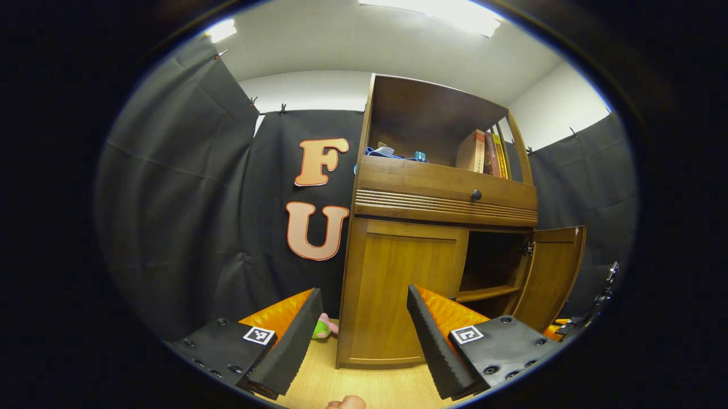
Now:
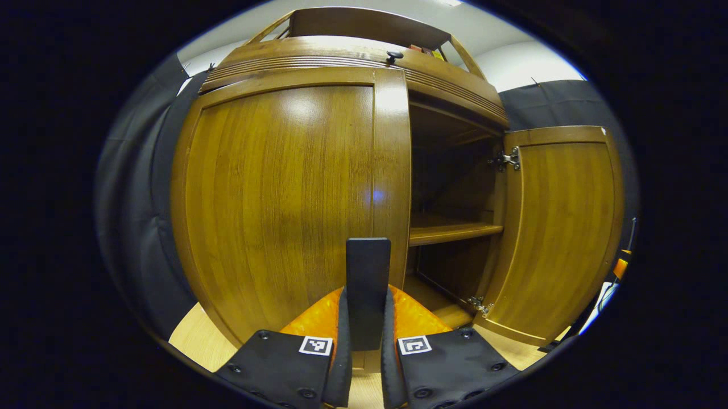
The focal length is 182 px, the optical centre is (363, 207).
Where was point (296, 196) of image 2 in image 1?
hidden
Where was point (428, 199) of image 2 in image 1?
[477, 264]
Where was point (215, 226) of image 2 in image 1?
[369, 301]
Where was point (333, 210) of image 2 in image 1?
hidden
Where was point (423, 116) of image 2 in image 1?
[482, 229]
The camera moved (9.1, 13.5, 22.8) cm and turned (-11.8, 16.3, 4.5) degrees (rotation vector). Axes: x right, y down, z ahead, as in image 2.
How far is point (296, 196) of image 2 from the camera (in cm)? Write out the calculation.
Same point in image 1: hidden, so can't triangulate
Depth by eye ≈ 15.7 cm
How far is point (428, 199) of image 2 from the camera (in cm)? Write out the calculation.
Same point in image 1: (477, 264)
Lens distortion: too large to triangulate
Depth by eye ≈ 59.5 cm
